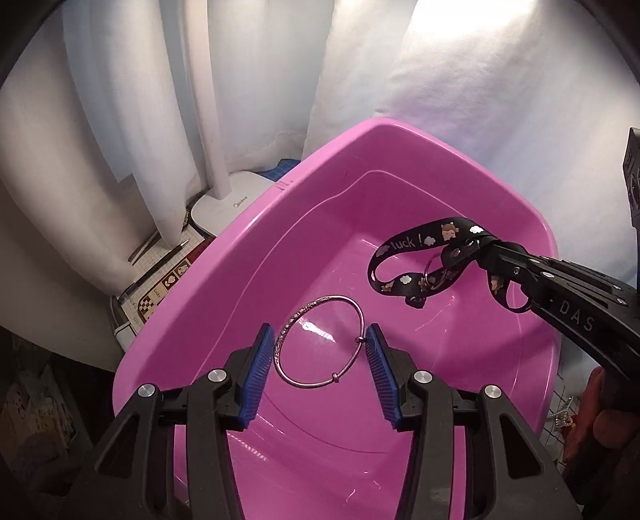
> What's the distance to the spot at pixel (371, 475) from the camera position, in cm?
~21.0 centimetres
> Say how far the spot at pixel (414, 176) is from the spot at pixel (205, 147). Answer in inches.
~10.6 inches
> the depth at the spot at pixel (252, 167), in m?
~0.390 metres
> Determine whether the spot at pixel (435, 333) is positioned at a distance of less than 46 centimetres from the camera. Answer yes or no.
yes
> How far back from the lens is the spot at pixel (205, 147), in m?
~0.274 metres
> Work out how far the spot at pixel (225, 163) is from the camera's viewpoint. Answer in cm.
~34.0 centimetres
